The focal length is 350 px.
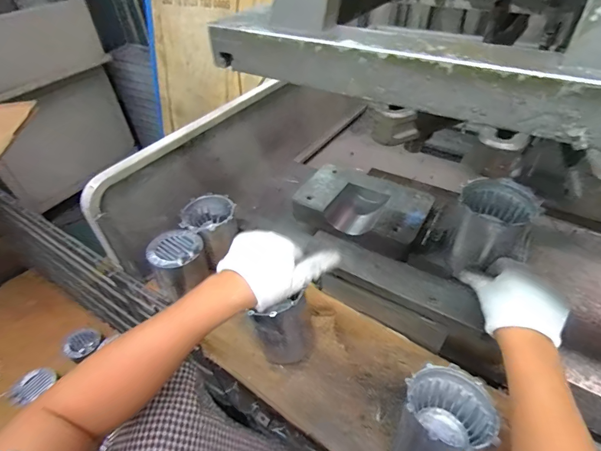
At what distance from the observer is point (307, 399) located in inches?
19.44

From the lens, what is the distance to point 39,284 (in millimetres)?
1136

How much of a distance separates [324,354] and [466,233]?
277mm

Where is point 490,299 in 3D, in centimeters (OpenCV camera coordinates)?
(22.8, 8.8, 41.7)

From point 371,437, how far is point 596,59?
0.459 m

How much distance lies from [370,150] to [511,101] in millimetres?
929

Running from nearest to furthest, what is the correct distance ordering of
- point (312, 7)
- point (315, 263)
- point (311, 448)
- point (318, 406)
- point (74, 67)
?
point (312, 7)
point (315, 263)
point (318, 406)
point (311, 448)
point (74, 67)

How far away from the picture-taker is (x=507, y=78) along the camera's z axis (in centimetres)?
22.6

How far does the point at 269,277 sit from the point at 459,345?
34.5 cm

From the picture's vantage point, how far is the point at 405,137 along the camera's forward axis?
0.945 ft

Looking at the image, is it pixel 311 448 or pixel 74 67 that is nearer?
pixel 311 448

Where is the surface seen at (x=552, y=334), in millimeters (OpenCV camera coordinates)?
(280, 122, 385)

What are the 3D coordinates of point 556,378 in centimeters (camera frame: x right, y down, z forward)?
(24.5, 14.6, 33.1)

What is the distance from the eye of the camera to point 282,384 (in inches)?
20.13

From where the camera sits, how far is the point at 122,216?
0.567m

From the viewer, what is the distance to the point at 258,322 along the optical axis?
1.601 feet

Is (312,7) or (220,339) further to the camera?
(220,339)

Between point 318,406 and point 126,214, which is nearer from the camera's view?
point 318,406

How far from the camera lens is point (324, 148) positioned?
1.106 metres

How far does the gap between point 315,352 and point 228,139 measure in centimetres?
45.6

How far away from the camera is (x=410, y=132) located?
0.286m

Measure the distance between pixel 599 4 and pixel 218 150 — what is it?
62.3 centimetres

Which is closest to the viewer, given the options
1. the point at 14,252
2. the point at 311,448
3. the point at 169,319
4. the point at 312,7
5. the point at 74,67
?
the point at 312,7
